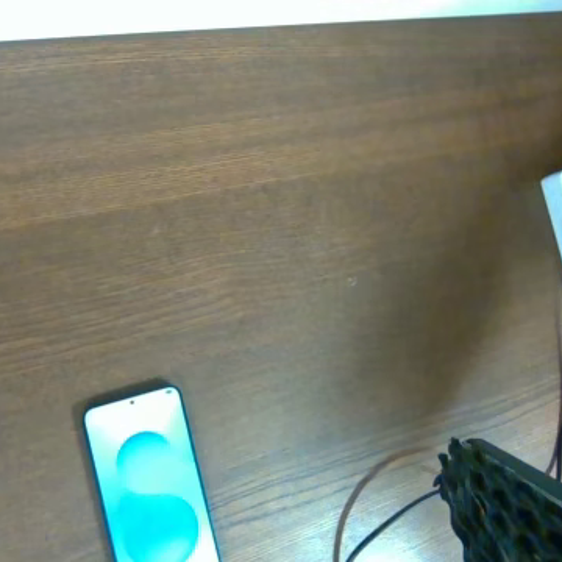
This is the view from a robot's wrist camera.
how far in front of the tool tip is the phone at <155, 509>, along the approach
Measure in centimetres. Roughly 18.9cm.
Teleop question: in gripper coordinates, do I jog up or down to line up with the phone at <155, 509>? Move down.
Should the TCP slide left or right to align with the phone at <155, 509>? Left, as far as I can tell.
